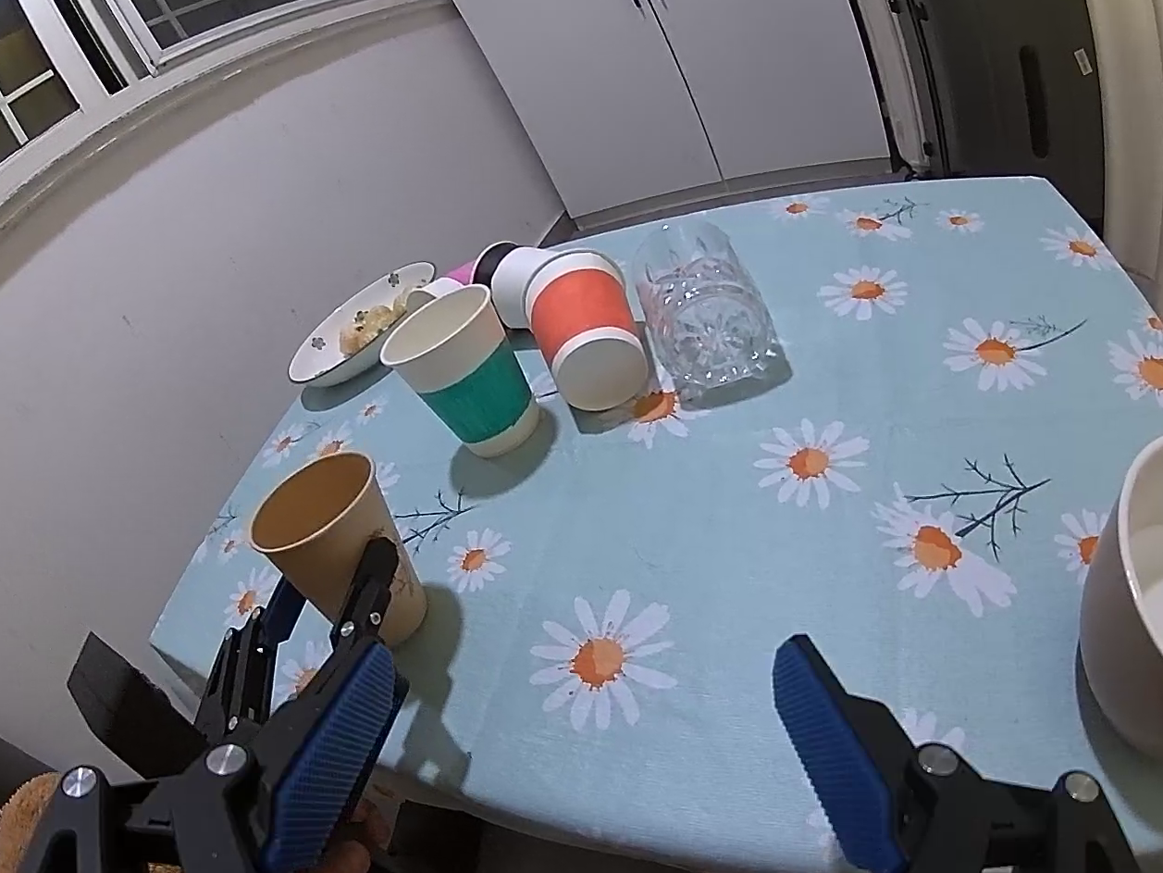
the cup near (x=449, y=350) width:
6.0 cm.
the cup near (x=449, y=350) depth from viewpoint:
29.8 cm.
